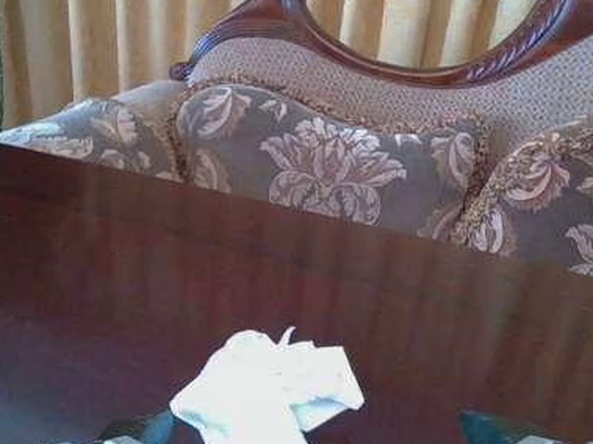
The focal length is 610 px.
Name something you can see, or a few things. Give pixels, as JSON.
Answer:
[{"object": "white scrap", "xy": [262, 394]}]

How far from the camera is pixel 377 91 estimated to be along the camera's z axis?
148.6 cm

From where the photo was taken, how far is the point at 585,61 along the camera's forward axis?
1339 mm

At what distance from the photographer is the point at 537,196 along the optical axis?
1.186 meters

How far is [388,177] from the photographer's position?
1.321 metres

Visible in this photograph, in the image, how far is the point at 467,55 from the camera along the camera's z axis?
1945mm

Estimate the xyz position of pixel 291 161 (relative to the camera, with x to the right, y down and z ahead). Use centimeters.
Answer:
(-1.0, -12.8, 134.7)

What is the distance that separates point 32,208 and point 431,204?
103.5 centimetres

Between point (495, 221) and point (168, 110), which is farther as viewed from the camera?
point (168, 110)

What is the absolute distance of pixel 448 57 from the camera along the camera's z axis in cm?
196.2

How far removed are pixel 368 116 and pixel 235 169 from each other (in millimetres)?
349

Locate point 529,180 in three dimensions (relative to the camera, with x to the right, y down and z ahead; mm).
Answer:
(450, -78, 1198)

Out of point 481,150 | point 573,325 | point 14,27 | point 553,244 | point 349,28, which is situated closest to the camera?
point 573,325

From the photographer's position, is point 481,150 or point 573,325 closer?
point 573,325

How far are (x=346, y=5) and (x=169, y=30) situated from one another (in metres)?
0.662

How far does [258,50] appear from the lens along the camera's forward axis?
154.3cm

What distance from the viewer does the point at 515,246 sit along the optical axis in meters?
1.193

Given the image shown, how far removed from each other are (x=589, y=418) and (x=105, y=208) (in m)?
0.295
